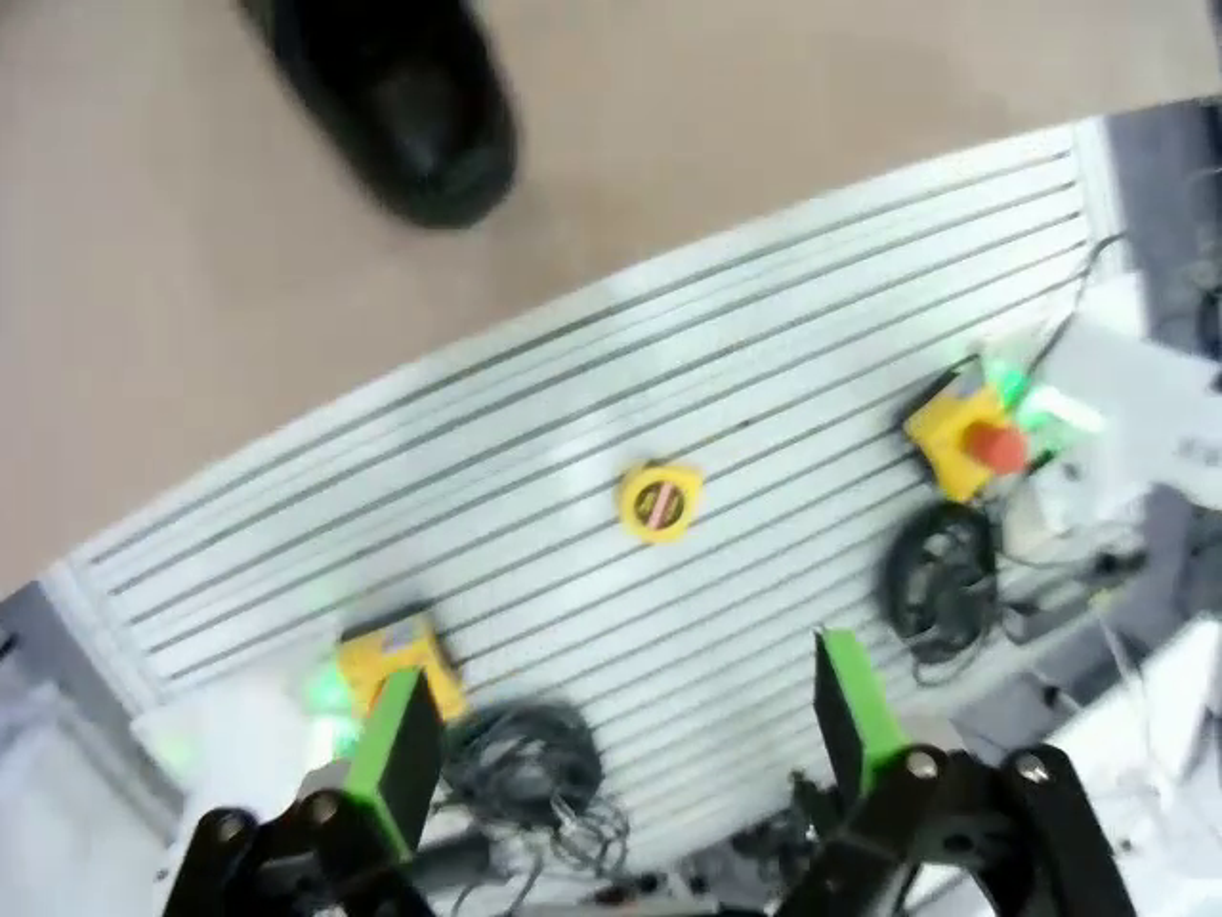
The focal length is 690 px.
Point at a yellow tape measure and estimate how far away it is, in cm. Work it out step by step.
Location: (659, 495)
Endpoints: (650, 542), (665, 467)
Size in the image = √((665 − 650)² + (542 − 467)²) = 76 px
Real size ≈ 5.8 cm
Distance from the camera = focal length × real size ÷ size in the image = 690 × 5.8 ÷ 76 = 52.7 cm
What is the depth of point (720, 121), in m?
0.321
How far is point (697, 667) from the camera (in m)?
0.602
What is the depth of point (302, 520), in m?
0.482
